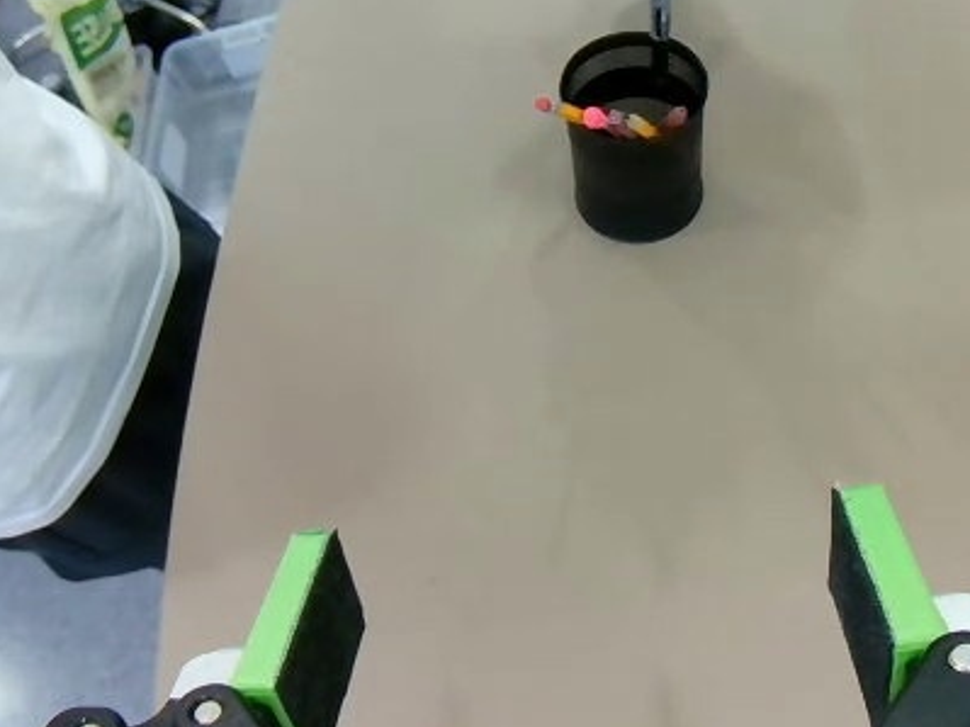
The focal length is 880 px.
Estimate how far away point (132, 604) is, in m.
1.366
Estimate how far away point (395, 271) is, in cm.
54.6
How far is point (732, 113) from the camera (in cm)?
58.5
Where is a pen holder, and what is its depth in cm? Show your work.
Pixel: (638, 186)
Edges: (633, 35), (633, 241)
Size in pixels = 241 - 35 = 206 px
Physical size ~ 12.4 cm
Distance = focal length * physical size / size in pixels = 880 * 12.4 / 206 = 53.0 cm
